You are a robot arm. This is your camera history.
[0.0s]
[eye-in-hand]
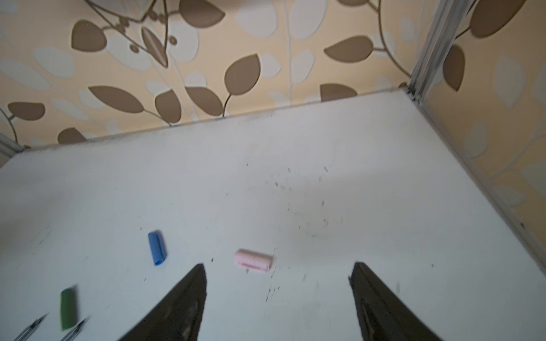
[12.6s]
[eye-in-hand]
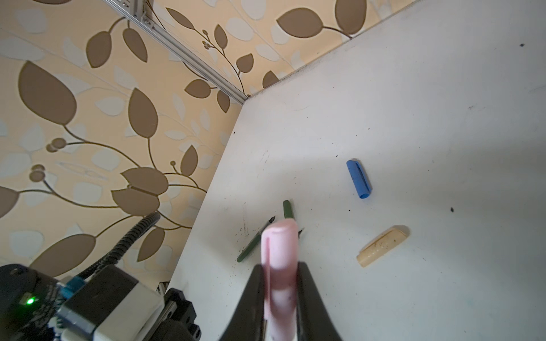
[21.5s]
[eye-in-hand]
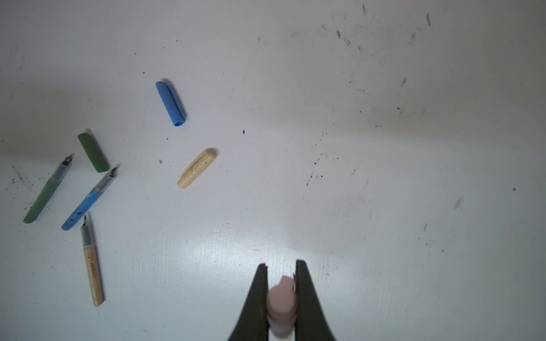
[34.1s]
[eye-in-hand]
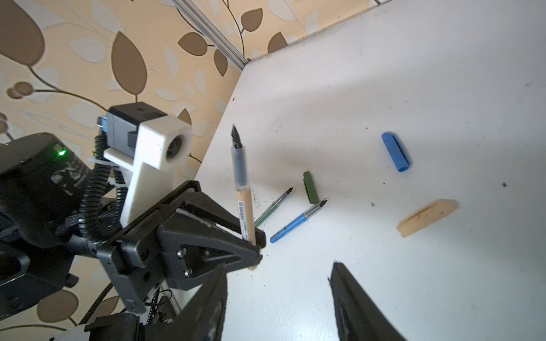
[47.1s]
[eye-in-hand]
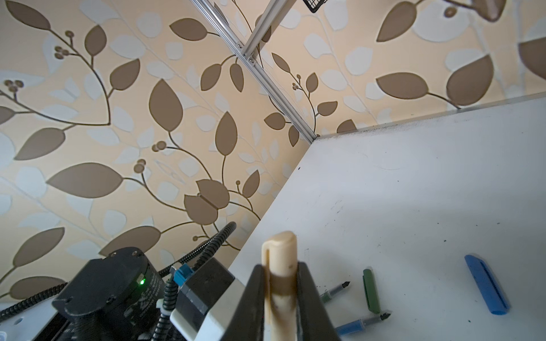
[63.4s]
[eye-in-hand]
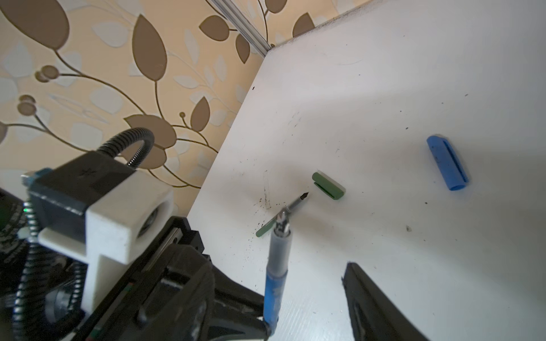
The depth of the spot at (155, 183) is 99 millimetres.
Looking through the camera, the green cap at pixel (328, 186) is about 276 millimetres away.
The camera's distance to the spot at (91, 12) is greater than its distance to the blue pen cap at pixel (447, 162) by 269 millimetres.
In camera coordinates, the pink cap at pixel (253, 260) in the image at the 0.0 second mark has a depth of 283 millimetres.
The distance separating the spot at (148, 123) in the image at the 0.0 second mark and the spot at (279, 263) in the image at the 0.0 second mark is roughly 531 millimetres.
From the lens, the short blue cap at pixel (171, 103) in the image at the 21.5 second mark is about 246 millimetres away.
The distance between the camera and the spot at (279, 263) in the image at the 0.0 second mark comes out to 280 millimetres.
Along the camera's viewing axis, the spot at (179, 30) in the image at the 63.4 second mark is 571 millimetres out.
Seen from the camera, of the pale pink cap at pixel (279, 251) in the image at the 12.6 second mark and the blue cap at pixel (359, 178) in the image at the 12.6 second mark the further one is the blue cap.
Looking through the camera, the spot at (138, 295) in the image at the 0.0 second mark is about 285 millimetres away.
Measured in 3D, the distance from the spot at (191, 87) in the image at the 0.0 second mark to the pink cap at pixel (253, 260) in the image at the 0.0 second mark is 416 millimetres.
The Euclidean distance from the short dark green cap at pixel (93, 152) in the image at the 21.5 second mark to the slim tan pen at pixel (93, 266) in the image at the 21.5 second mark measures 151 millimetres.
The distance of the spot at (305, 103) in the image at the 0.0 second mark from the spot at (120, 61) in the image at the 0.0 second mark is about 445 millimetres.
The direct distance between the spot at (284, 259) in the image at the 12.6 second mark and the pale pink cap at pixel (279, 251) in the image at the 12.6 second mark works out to 4 millimetres.
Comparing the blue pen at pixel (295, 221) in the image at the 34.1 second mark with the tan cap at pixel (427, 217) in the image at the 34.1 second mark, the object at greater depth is the blue pen.
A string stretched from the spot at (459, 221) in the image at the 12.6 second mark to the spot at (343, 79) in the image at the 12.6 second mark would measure 303 millimetres.
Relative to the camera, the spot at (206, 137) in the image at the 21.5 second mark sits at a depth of 252 millimetres.
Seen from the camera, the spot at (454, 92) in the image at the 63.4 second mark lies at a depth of 221 millimetres.
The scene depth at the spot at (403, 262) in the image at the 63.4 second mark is 192 millimetres.
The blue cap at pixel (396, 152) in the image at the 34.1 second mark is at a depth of 255 millimetres.
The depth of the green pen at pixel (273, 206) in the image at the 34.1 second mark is 358 millimetres.
